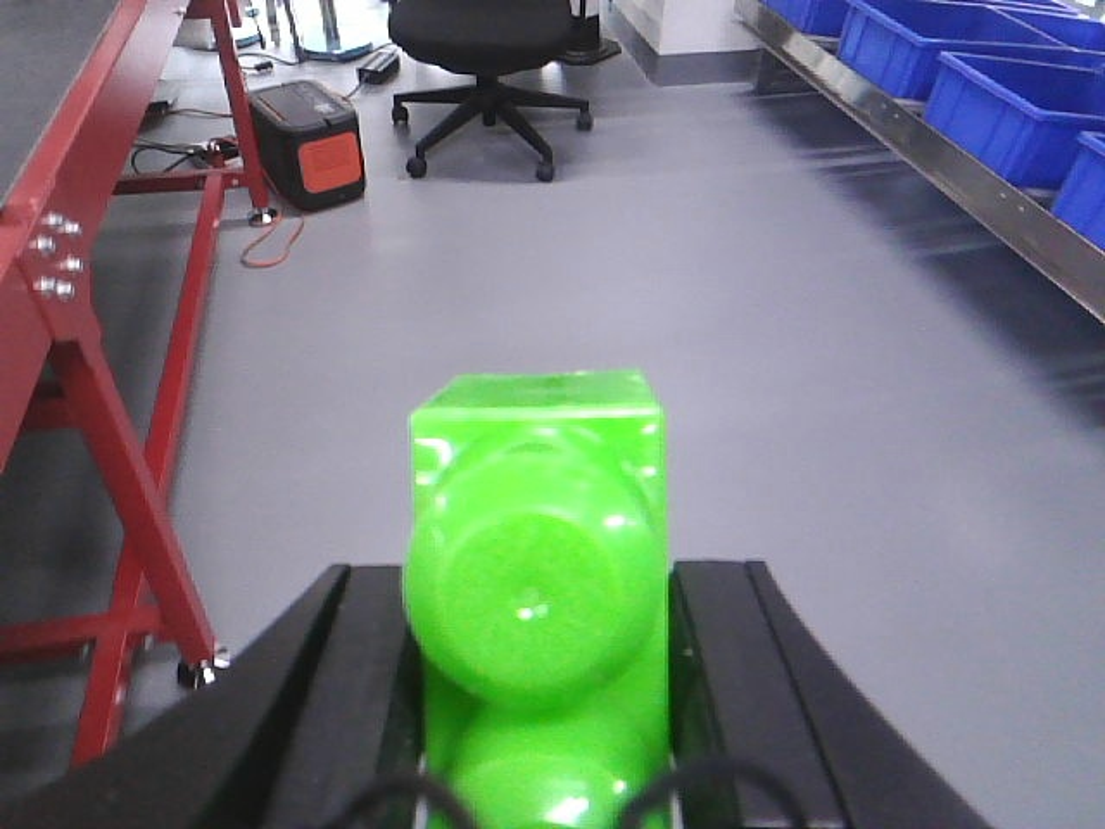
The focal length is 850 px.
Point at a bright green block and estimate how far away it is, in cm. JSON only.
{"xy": [536, 577], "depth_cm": 8.5}
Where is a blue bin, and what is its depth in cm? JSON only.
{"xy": [1019, 113], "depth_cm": 172.3}
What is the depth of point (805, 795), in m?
0.07
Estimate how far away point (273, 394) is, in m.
1.77
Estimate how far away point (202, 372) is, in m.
1.82
